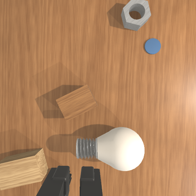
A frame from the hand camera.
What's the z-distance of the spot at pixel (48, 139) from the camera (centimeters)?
Approximately 21.7 cm.

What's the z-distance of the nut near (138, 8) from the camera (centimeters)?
Approximately 20.4 cm.

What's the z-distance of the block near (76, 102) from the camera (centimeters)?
Approximately 18.6 cm.

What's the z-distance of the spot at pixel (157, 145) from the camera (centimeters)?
Approximately 21.7 cm.

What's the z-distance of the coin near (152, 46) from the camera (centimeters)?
Approximately 21.2 cm.

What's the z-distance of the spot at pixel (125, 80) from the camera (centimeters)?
Approximately 21.5 cm.

